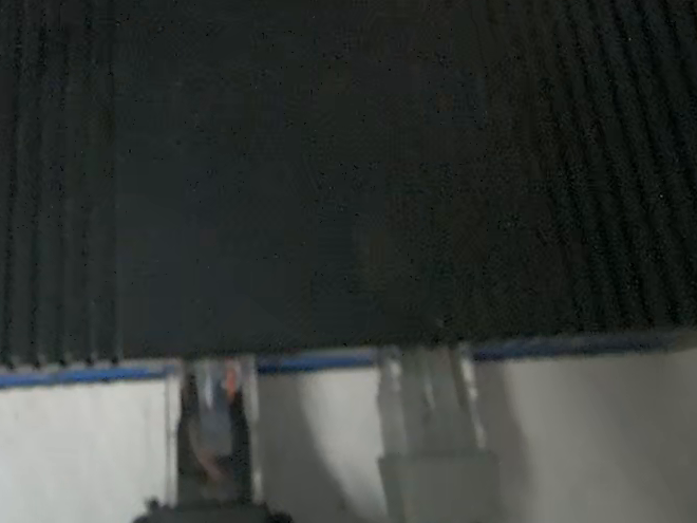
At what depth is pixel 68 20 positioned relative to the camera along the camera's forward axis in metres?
0.098

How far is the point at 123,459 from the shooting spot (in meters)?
0.105

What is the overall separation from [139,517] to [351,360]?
37mm

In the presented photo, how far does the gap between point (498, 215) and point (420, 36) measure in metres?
0.029

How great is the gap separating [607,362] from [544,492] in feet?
0.074

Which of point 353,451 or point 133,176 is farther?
point 353,451

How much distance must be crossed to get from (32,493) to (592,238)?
0.085 metres

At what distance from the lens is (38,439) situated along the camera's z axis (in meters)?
0.102

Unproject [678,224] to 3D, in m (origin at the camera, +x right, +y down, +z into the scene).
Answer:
(0.044, -0.006, 0.109)

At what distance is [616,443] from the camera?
0.411 ft

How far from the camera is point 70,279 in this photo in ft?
0.287

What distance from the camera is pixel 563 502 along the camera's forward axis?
121 mm

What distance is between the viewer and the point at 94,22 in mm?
99

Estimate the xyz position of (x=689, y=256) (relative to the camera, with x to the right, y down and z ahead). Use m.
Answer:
(0.044, -0.002, 0.108)

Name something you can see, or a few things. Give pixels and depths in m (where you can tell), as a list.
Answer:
- grey plug (436, 484)
- switch (223, 123): 0.101 m
- clear-tipped plug (218, 408)

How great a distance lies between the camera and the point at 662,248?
4.23 inches
